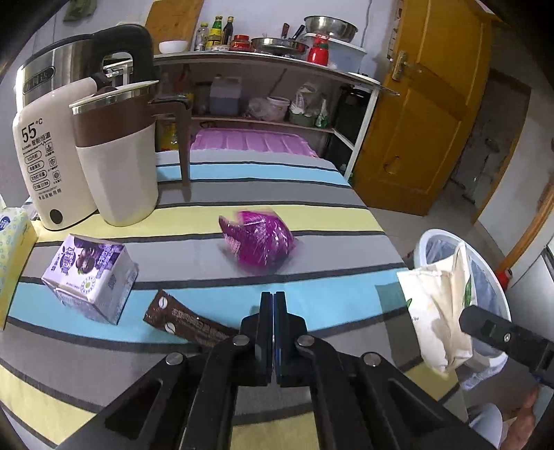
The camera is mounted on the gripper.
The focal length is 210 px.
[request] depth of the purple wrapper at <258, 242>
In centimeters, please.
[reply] 15.3 cm
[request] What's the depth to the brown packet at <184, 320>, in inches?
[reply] 4.8 in
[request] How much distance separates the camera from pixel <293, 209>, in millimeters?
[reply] 246 mm
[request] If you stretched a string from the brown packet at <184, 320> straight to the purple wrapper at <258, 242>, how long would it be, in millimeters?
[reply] 75 mm
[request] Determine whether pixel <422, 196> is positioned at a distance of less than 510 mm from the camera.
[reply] No
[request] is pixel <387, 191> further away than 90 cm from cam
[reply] Yes
